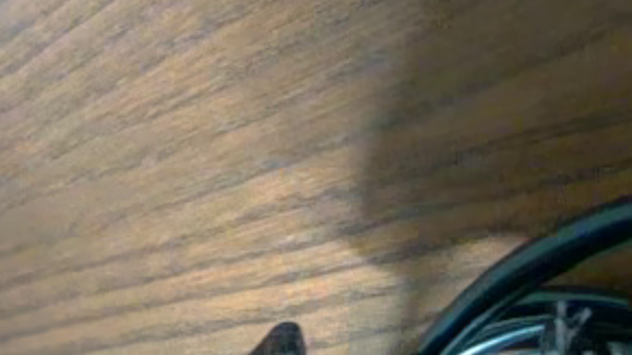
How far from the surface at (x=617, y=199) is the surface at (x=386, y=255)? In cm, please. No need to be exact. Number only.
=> 4
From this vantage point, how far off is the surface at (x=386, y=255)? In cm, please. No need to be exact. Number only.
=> 11
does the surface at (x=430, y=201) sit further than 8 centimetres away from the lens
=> Yes.
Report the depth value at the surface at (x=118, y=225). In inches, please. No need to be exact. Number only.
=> 6
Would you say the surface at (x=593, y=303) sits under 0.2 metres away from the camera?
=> Yes.
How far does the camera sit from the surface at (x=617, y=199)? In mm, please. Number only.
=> 80
